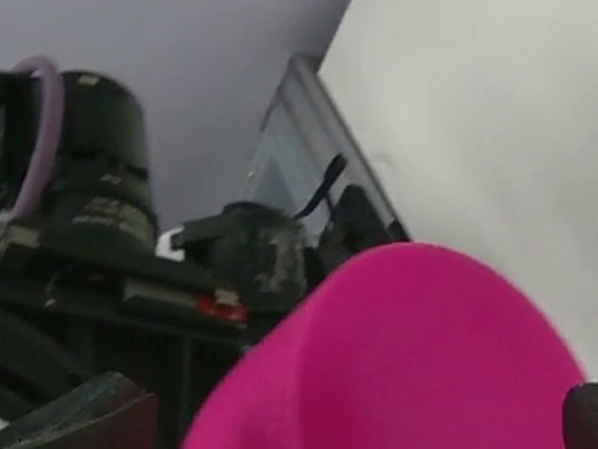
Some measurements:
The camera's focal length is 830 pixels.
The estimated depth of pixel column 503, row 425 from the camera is 16 cm.
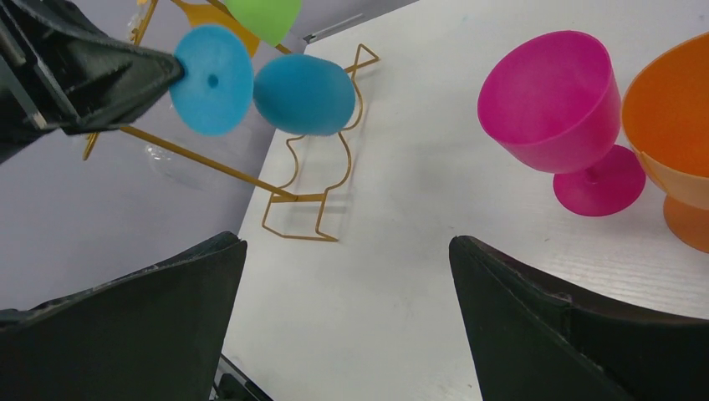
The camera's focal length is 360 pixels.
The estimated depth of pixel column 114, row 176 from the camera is 66 cm.
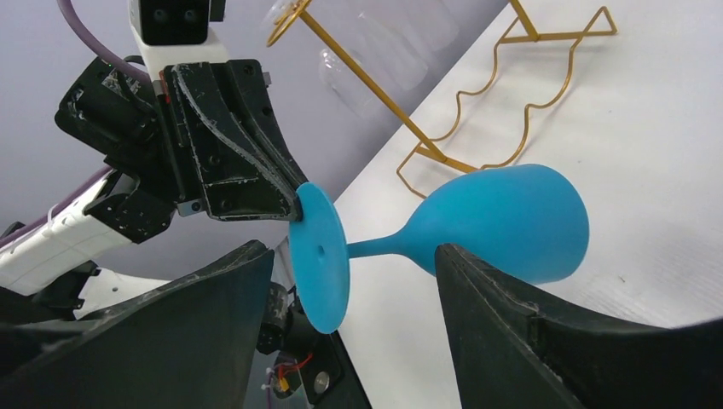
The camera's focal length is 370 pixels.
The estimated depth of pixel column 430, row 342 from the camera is 46 cm.
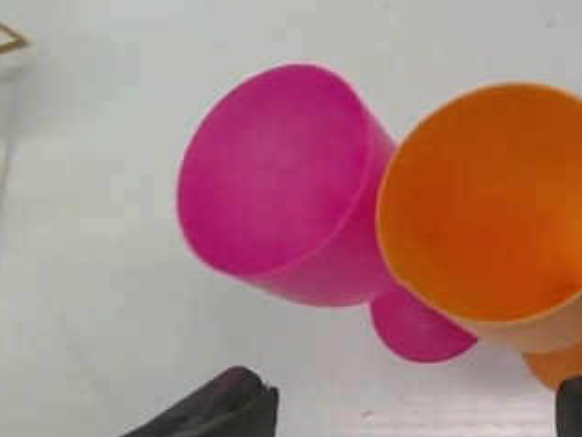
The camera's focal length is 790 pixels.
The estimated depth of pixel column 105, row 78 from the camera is 63 cm.
